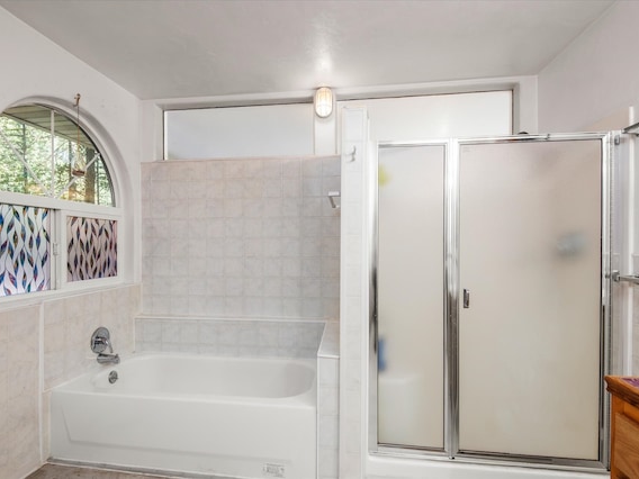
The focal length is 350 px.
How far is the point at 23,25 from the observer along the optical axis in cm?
188

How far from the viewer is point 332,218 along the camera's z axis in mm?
2798

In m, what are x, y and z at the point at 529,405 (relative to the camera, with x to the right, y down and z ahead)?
(1.11, 0.88, 1.93)

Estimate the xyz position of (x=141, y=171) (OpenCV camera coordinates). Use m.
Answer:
(-1.54, -0.59, 2.99)

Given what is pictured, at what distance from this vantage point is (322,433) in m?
1.92

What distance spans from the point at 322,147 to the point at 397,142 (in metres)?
1.02

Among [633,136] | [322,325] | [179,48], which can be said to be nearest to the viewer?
[633,136]

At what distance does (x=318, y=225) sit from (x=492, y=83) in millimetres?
1671

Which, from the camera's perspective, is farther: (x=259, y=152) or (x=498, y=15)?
(x=259, y=152)

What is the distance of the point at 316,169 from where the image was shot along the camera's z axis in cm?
282

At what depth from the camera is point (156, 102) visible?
296cm

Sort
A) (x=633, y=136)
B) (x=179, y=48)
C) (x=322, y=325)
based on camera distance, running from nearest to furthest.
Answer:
(x=633, y=136) < (x=179, y=48) < (x=322, y=325)

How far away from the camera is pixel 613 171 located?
1.87m

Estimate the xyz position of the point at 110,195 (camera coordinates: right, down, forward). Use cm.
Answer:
(-169, -36, 279)

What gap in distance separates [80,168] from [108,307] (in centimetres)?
103

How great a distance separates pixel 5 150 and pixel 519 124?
3.36 meters

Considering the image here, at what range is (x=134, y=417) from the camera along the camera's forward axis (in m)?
2.02

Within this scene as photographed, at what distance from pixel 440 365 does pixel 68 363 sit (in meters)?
2.27

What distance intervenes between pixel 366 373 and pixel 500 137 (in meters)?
1.44

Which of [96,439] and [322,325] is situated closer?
[96,439]

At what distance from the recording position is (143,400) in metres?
2.01

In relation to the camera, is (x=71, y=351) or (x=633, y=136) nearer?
(x=633, y=136)

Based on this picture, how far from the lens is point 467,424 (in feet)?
6.37
